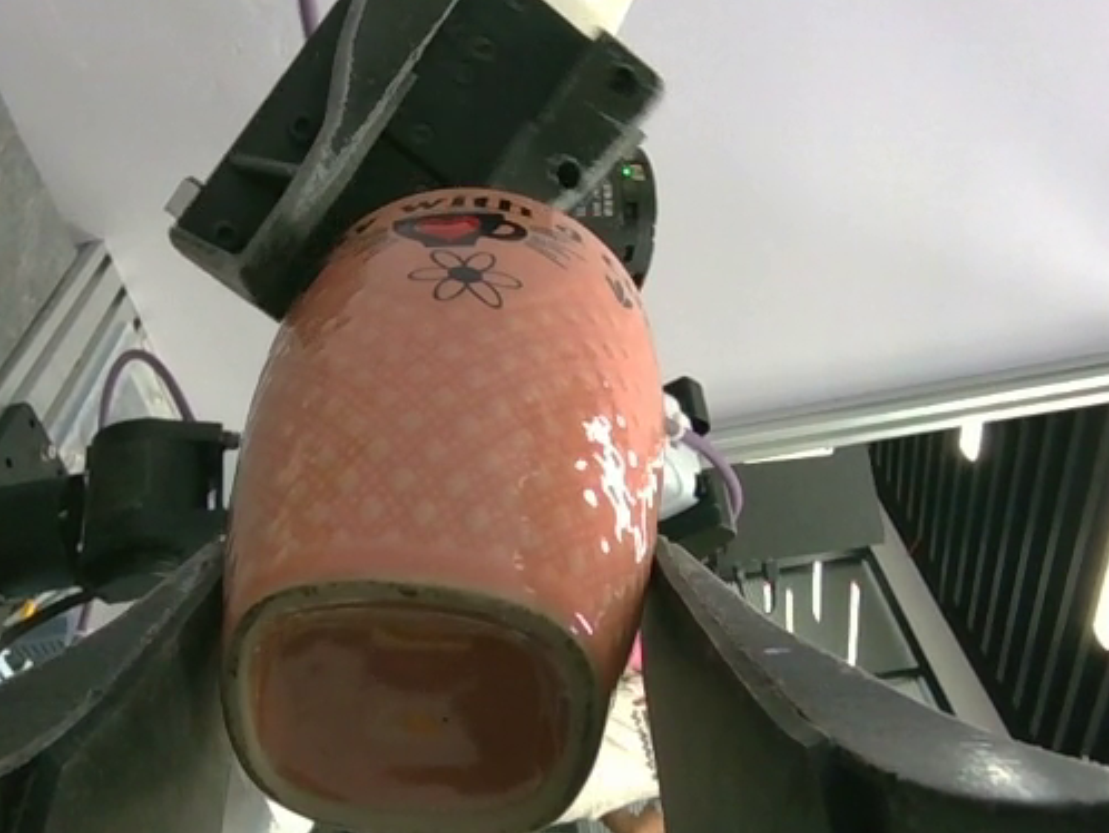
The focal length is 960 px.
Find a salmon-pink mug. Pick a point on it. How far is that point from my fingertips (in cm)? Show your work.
Where the fingertips would meet: at (446, 553), depth ≈ 14.9 cm
Salmon-pink mug: at (446, 486), depth ≈ 11.2 cm
Forward = object depth - fingertip depth = 11.2 - 14.9 = -3.7 cm
Right of the fingertips ≈ 0.1 cm
Down from the fingertips ≈ -1.2 cm
Straight-line distance = √(forward² + right² + down²) = √((-3.7)² + 0.1² + (-1.2)²) = 3.9 cm
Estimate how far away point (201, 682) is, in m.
0.11
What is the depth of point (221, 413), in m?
0.87
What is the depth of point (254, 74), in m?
0.69
